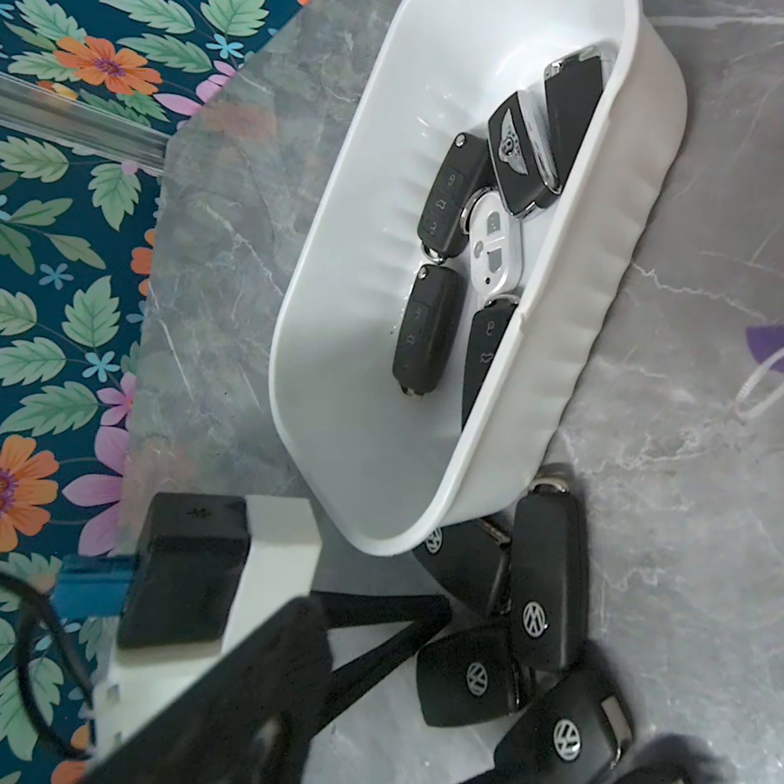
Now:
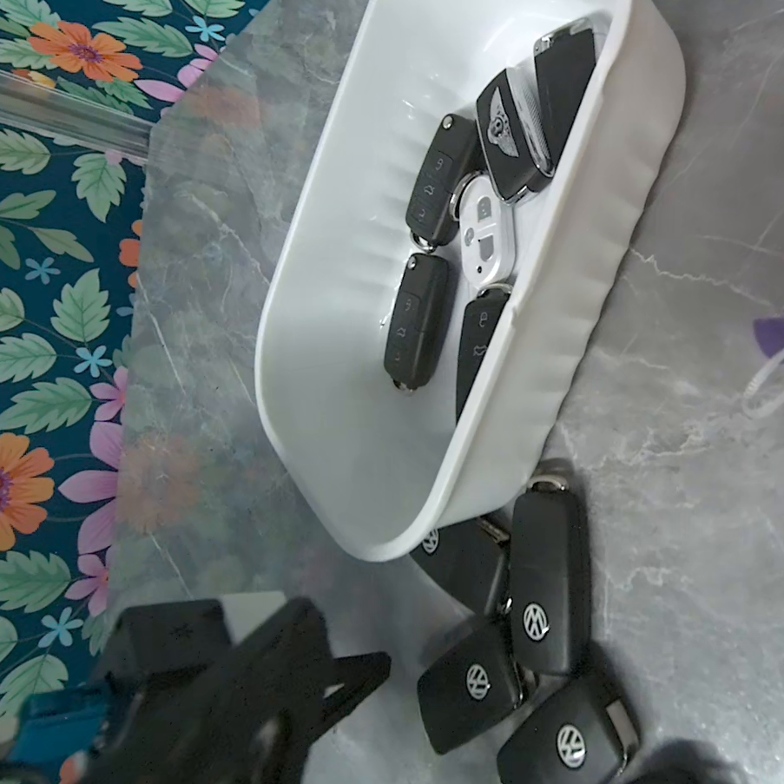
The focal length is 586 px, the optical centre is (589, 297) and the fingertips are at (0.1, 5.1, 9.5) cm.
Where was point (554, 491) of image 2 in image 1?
[555, 494]
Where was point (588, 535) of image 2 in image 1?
[587, 537]
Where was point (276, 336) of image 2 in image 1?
[289, 342]
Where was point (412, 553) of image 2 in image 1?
[416, 551]
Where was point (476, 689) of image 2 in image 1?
[475, 686]
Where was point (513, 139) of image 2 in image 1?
[523, 157]
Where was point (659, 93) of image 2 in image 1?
[662, 117]
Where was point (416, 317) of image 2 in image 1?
[425, 325]
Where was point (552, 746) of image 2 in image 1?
[548, 739]
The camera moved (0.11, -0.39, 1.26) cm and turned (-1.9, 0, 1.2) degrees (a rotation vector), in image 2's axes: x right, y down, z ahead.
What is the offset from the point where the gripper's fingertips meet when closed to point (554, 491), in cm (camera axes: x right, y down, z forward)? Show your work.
In image 1: (555, 494)
Lens distortion: small
With the camera's turn undone = (555, 494) rotated by (1.9, 0, -1.2) degrees = (559, 473)
Shift in y = 473 − 491 = -18 px
Pixels from centre = 473 − 297 = 176 px
Depth = (focal length × move down − pixels from centre × move ahead) ÷ shift = (586 × (-0.39) − 176 × 1.26) ÷ (-18) = (-228.54 − 221.76) ÷ (-18) = -450.3 ÷ (-18) = 25.0 cm
Right of the camera ≈ -1.5 cm
Down from the camera ≈ 7.8 cm
From the fingertips = (right, down, depth) − fingertips = (-1.5, 7.8, 25.0) − (0.1, 5.1, 9.5) = (-1.6, 2.7, 15.5) cm
Is that point where the fingertips would close? no
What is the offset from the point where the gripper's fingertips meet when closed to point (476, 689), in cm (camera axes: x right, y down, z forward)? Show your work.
In image 1: (475, 686)
Lens distortion: small
With the camera's turn undone = (475, 686) rotated by (1.9, 0, -1.2) degrees = (485, 661)
Shift in y = 661 − 689 = -28 px
Pixels from centre = 661 − 297 = 364 px
Depth = (focal length × move down − pixels from centre × move ahead) ÷ shift = (586 × (-0.39) − 364 × 1.26) ÷ (-28) = (-228.54 − 458.64) ÷ (-28) = -687.18 ÷ (-28) = 24.5 cm
Right of the camera ≈ -4.8 cm
Down from the camera ≈ 15.3 cm
From the fingertips = (right, down, depth) − fingertips = (-4.8, 15.3, 24.5) − (0.1, 5.1, 9.5) = (-4.9, 10.2, 15.0) cm
Is that point where the fingertips would close? no
